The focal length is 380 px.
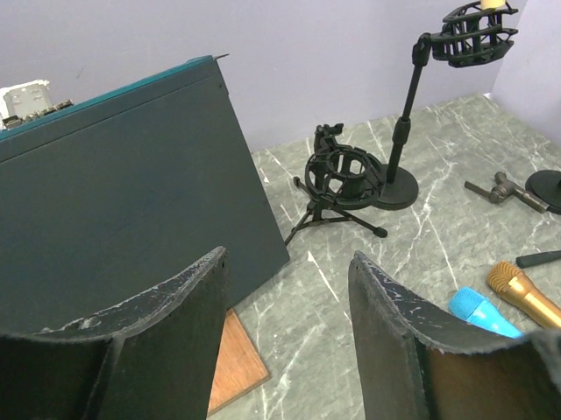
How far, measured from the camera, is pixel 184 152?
0.42m

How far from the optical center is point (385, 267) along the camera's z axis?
1.866ft

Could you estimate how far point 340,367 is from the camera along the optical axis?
18.47 inches

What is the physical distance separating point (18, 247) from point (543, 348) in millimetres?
407

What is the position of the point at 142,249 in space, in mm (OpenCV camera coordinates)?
(-147, 43, 415)

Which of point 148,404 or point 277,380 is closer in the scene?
point 148,404

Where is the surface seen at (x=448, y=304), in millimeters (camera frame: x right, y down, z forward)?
(230, 130, 500)

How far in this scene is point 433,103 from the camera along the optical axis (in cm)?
87.7

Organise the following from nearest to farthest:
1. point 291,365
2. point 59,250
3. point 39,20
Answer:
point 59,250 < point 291,365 < point 39,20

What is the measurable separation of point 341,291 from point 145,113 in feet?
1.14

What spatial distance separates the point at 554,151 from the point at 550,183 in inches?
5.28

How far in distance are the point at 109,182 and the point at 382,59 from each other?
58.9cm

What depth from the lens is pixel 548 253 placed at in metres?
0.56

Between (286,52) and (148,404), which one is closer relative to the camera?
(148,404)

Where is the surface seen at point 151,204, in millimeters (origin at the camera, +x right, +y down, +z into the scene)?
(-137, -6, 411)

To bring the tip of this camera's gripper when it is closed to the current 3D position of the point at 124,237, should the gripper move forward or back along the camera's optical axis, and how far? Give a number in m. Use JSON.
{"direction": "forward", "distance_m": 0.252}

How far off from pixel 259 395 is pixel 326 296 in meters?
0.16

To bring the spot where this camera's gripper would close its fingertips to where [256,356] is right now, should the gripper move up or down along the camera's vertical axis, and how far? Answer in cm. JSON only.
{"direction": "down", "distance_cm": 16.4}

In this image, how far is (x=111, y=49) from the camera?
0.56 meters

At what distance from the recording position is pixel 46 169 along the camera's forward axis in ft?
1.15

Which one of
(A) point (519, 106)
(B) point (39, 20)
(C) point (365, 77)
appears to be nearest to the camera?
(B) point (39, 20)

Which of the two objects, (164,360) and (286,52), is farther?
(286,52)

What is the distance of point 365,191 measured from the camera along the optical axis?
1.445 feet

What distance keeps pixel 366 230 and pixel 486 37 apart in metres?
0.32

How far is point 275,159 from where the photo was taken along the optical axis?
2.470 ft

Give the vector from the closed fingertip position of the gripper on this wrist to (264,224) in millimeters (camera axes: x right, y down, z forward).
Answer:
(-24, 1, 356)

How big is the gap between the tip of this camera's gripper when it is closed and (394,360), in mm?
78
